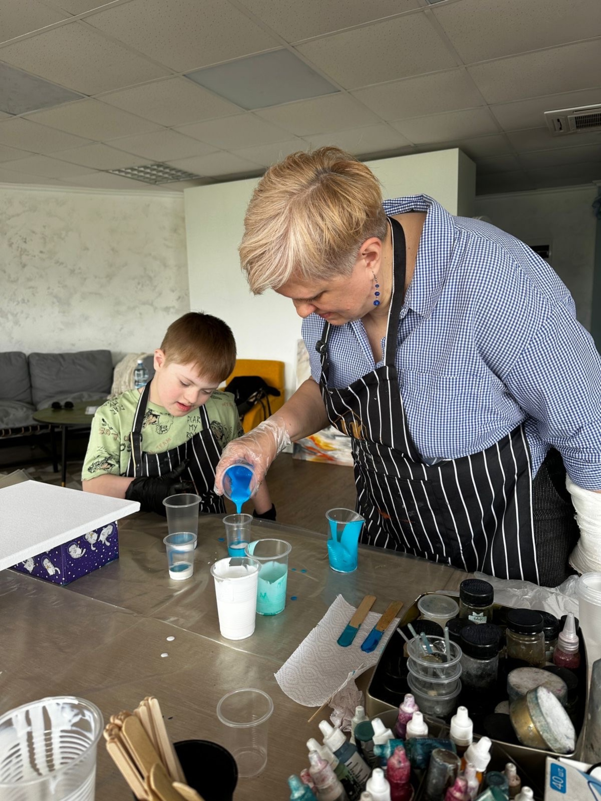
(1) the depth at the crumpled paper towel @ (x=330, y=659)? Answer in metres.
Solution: about 1.039 m
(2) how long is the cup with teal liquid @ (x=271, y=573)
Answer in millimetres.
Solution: about 114 mm
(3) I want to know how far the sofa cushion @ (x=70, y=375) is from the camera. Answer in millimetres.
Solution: about 4957 mm
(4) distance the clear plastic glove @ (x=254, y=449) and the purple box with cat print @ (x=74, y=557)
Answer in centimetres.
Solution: about 36.3 cm
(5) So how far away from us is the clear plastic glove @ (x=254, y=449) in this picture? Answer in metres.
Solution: about 1.397 m
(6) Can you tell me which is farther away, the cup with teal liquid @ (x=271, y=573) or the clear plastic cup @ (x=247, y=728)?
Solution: the cup with teal liquid
